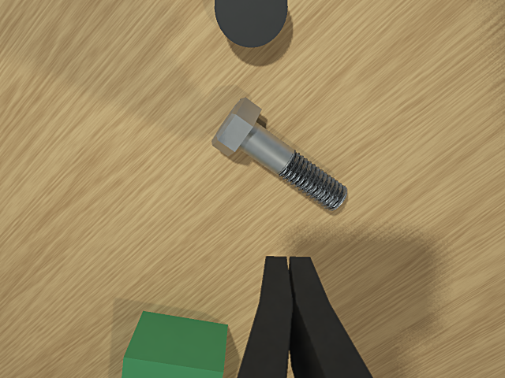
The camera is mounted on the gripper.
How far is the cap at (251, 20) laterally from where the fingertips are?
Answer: 1.2 cm left
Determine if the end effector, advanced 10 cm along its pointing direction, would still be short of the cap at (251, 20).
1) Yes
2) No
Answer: 2) No
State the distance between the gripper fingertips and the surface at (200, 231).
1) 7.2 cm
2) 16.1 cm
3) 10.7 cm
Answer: 3) 10.7 cm
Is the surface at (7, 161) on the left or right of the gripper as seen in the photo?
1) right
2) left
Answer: 2) left
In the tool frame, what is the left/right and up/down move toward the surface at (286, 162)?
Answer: 0.5 cm right, 1.4 cm up
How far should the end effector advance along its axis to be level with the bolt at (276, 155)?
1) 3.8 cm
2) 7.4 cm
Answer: 2) 7.4 cm
